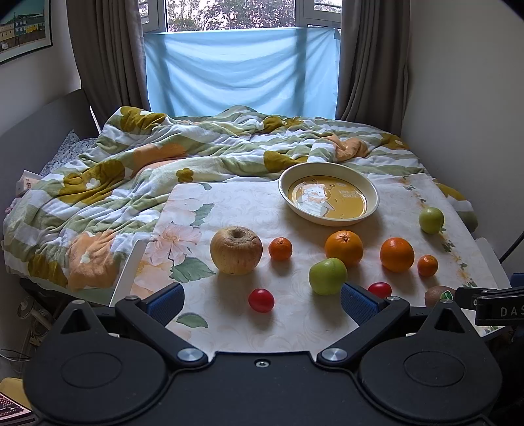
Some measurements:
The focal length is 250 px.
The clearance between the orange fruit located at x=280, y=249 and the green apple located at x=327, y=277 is 5.1cm.
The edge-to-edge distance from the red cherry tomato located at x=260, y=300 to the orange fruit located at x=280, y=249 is 6.5cm.
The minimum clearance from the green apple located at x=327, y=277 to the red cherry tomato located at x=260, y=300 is 5.1cm.
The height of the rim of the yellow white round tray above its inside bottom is 2.9cm.
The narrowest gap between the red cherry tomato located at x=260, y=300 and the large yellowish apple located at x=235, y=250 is 2.8cm.
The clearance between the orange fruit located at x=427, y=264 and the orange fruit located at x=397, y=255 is 1.9cm.
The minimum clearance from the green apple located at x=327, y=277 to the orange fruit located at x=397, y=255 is 8.1cm.
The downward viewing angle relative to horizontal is 40°.
